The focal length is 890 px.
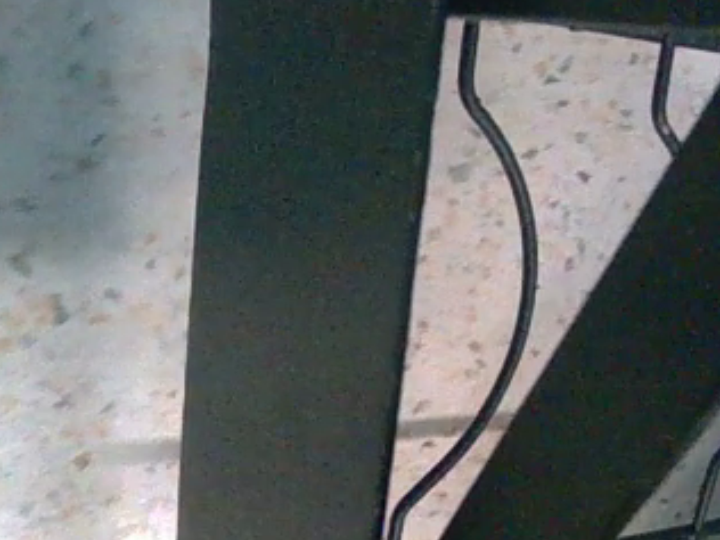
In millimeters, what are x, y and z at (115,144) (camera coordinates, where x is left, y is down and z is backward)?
(35, -18, -128)

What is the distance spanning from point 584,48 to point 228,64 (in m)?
0.077

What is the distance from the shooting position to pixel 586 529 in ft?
0.197

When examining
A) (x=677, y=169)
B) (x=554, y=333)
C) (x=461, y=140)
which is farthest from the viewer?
(x=554, y=333)

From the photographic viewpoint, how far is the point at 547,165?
16.3 cm

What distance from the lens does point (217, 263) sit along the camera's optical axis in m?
0.113

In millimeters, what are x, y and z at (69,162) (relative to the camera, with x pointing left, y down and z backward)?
(41, -15, -125)

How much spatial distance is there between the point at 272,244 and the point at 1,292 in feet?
0.164

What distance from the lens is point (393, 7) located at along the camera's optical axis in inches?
3.01

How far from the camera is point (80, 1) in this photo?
12.1 centimetres

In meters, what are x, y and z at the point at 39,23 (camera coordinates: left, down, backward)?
(0.042, -0.032, -0.120)

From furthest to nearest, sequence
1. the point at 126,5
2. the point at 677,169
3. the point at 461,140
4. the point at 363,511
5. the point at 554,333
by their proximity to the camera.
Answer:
1. the point at 554,333
2. the point at 461,140
3. the point at 126,5
4. the point at 363,511
5. the point at 677,169

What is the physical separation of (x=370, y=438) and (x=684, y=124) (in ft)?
0.406

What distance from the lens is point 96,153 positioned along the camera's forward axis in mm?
127

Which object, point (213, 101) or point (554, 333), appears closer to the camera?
point (213, 101)

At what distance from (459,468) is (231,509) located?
0.073m

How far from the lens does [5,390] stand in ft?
0.419

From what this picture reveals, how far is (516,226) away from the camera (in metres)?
0.163

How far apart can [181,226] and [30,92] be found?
2.8 cm

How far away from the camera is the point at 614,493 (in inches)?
2.29

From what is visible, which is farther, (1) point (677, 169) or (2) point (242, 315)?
(2) point (242, 315)

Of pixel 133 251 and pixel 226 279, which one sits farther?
pixel 133 251

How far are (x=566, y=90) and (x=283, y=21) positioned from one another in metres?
0.079
